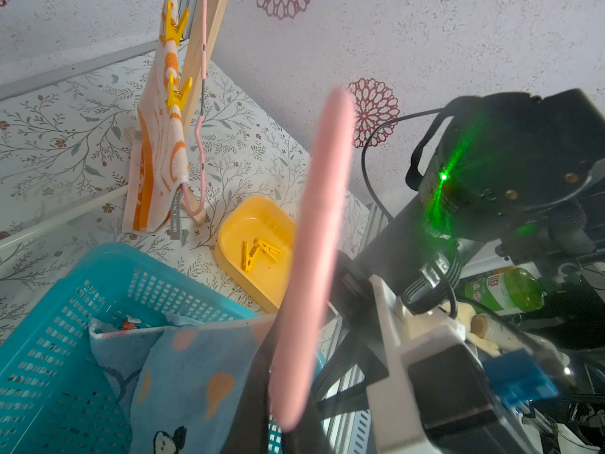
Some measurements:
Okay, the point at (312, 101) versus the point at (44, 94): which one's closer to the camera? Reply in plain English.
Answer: The point at (44, 94), it seems.
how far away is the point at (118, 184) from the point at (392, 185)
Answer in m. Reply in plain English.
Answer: It comes to 0.693 m.
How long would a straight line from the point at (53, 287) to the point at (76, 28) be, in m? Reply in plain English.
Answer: Close to 0.499 m.
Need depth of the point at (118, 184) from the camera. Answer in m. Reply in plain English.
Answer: 0.414 m or so.
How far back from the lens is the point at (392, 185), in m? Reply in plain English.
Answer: Around 0.785 m.
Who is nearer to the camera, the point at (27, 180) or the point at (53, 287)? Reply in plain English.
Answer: The point at (53, 287) is closest.
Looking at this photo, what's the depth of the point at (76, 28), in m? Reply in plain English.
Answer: Estimated at 0.450 m.
